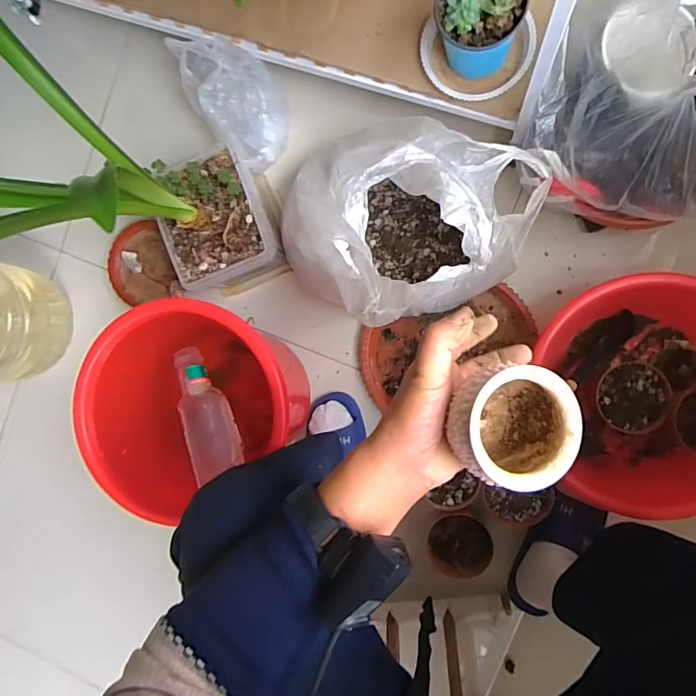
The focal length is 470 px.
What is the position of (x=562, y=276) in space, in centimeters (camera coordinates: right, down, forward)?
(37.5, -12.4, 81.2)

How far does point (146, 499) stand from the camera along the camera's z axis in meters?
0.668

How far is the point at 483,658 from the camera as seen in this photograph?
89.8 cm

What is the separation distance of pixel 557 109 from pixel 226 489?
610 mm

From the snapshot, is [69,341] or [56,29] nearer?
[69,341]

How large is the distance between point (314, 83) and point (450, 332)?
673 mm

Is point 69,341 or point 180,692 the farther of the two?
point 69,341

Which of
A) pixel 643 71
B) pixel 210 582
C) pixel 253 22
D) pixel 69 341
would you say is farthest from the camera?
pixel 69 341

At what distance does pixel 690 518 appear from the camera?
2.266 ft

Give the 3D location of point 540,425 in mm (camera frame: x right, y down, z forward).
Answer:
(150, 61, 358)

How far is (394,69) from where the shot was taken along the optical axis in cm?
76.0

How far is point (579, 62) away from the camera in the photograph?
22.69 inches

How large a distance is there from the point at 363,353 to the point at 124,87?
29.12 inches

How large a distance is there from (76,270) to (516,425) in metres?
0.996

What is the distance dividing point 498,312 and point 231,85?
1.976 feet

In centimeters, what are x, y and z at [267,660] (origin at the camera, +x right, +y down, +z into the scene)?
(-5.6, 21.8, 32.5)

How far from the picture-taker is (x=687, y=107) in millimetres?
485

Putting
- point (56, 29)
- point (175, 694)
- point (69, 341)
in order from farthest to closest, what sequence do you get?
point (56, 29) > point (69, 341) > point (175, 694)

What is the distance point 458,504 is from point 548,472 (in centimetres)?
47.8

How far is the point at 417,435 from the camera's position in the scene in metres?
0.340

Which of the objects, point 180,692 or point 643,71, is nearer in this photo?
point 180,692

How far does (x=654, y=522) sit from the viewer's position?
70.4 centimetres

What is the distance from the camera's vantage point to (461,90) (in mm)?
720
